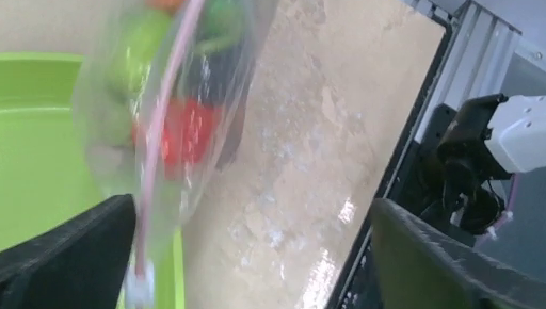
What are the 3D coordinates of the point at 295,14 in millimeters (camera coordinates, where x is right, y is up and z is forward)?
(32, 194, 626)

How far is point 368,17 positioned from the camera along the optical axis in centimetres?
65.3

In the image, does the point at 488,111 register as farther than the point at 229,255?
No

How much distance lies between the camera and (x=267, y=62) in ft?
1.95

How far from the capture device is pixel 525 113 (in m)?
0.43

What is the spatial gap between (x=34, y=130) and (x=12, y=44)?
0.366ft

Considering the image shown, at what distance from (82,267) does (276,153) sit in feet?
1.50

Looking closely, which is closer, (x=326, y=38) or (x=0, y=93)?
(x=0, y=93)

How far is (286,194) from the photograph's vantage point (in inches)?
21.67

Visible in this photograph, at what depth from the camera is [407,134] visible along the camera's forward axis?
2.010 feet

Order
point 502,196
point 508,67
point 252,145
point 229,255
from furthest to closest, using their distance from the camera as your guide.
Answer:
point 508,67 > point 502,196 > point 252,145 > point 229,255

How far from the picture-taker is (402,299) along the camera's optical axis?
11.3cm

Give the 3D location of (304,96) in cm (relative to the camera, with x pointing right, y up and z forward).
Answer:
(4.1, 7.6, 59.3)

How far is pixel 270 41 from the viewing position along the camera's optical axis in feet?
1.98

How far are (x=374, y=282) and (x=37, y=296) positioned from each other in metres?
0.50

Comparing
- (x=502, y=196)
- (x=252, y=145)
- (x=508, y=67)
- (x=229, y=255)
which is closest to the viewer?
(x=229, y=255)

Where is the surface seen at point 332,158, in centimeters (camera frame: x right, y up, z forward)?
(7.4, -0.4, 57.7)

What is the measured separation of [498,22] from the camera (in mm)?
701

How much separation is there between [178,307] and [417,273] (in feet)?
1.15

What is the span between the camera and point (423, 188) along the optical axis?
578 mm

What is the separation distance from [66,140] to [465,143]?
42.4 cm

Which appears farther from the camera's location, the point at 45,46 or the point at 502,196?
the point at 502,196

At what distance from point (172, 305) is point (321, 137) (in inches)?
10.63
